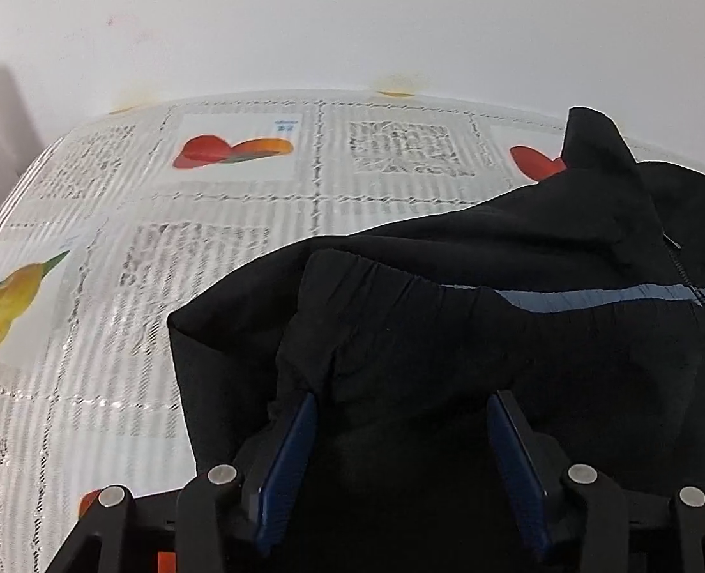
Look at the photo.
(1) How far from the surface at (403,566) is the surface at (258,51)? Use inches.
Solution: 14.0
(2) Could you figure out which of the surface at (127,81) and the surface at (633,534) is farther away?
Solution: surface at (127,81)
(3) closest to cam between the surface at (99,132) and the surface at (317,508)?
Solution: surface at (317,508)
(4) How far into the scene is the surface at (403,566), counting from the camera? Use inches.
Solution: 3.9
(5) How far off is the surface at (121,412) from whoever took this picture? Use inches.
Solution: 5.3
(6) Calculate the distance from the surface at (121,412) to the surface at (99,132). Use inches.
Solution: 10.4
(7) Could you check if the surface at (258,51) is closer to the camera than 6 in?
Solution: no
